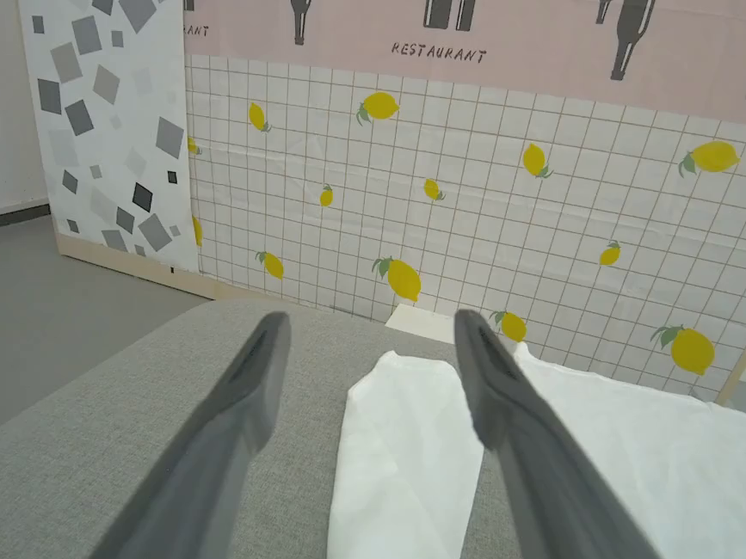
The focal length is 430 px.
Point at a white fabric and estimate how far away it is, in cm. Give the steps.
Pixel: (409, 448)
Endpoints: (335, 484), (474, 489)
Span in the image = √((474 - 335)² + (489 - 484)²) = 139 px
True span ≈ 8.8 cm
Distance = focal length · true span / span in the image = 430 · 8.8 / 139 = 27.2 cm
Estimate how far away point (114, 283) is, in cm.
128.1
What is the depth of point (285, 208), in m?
1.027
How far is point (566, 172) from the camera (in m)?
0.785
